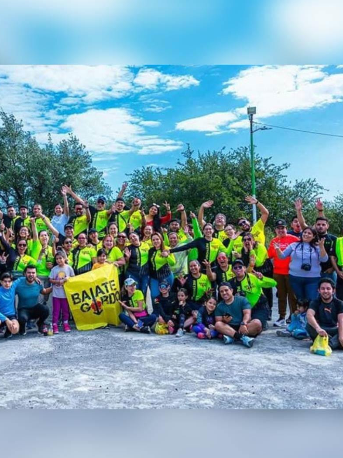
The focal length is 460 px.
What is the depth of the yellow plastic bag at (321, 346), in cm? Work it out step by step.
Edge pixels: (309, 349), (331, 349)
Physical span ≈ 24.5 cm
Apparent span = 331 − 309 = 22 px
Depth = focal length × physical span ÷ apparent span = 460 × 24.5 ÷ 22 = 512.3 cm
